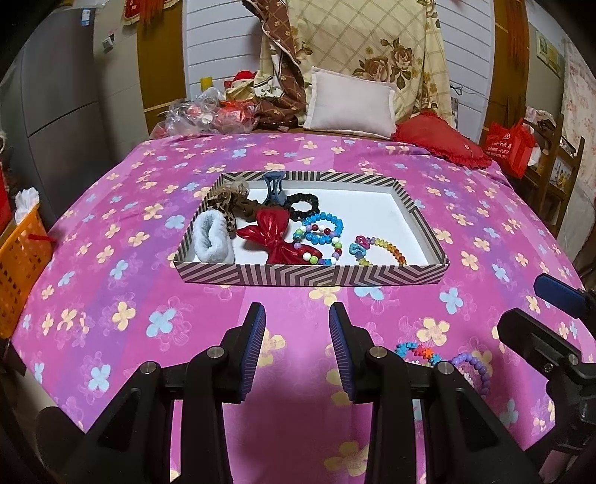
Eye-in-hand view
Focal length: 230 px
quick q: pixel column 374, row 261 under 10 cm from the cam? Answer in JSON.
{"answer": false}
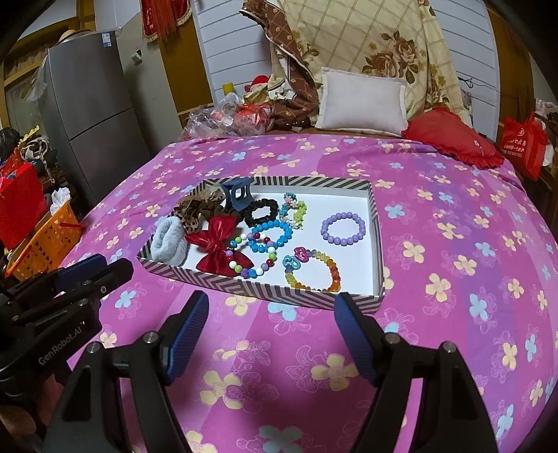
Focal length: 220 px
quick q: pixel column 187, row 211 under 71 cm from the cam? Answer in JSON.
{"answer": true}
